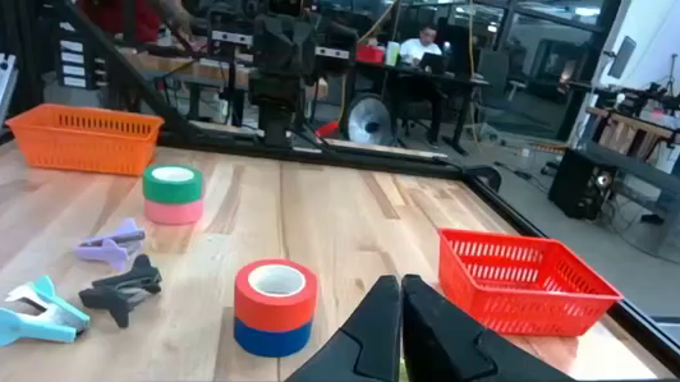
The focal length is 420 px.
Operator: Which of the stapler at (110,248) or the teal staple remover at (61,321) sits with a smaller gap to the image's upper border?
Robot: The stapler
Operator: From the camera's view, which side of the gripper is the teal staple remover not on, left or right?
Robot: Right
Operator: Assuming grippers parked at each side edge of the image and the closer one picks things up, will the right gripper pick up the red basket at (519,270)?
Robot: Yes
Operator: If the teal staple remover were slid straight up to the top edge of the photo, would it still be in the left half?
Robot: Yes
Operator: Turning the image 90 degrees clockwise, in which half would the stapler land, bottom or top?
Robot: Top
